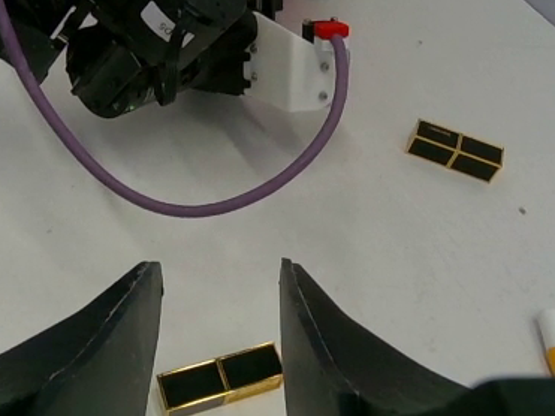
The spot at pixel (x=389, y=41) is at a depth of 59 centimetres.
The spot at pixel (x=199, y=377) appears at a camera distance of 34 centimetres.
The range from the camera to the spot at pixel (x=498, y=68) is 59 centimetres.
From the spot at pixel (x=386, y=244) to the spot at pixel (x=498, y=68) it is 26 centimetres.
The spot at pixel (x=45, y=243) sits 39 centimetres from the camera.
The real-world distance between the spot at pixel (x=45, y=243) and the spot at pixel (x=389, y=41) is approximately 38 centimetres.
The camera's distance to the spot at pixel (x=386, y=244) comes out to 44 centimetres.
